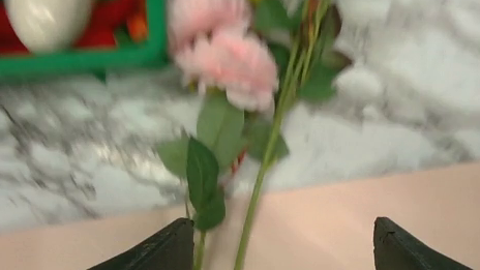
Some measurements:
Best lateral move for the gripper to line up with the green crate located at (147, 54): left.
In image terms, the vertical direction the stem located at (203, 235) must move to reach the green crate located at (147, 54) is up.
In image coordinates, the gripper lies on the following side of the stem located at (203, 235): right.
